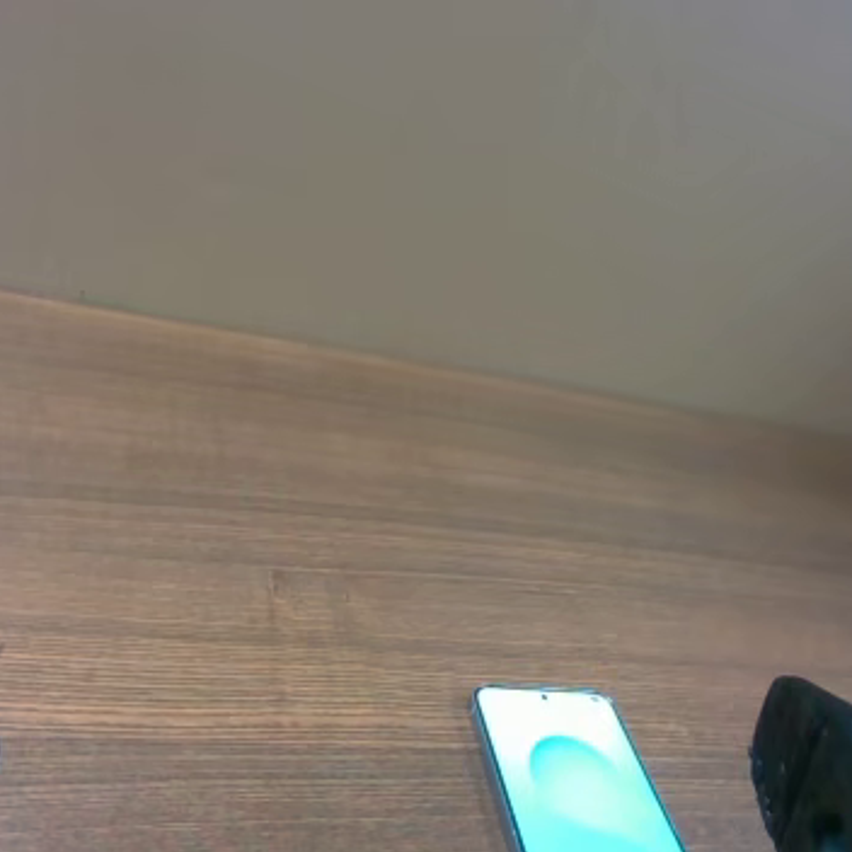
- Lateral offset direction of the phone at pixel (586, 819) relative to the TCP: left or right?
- Right.
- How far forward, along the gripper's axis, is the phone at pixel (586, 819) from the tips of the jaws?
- 135 mm.
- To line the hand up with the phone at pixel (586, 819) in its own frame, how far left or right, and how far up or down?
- Right: 78 mm / down: 193 mm.
